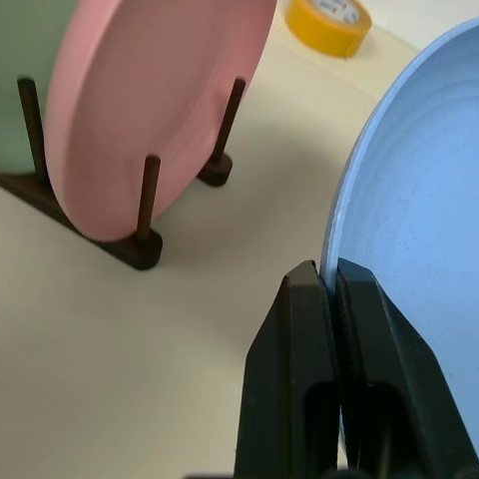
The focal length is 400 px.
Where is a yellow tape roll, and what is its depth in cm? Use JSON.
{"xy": [332, 27], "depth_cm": 48.8}
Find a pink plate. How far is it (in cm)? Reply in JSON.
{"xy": [173, 62], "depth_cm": 23.1}
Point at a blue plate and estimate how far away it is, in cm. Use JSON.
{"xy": [472, 202], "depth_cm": 14.2}
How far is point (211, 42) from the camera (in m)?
0.260
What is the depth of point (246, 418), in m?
0.060
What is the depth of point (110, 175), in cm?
21.0
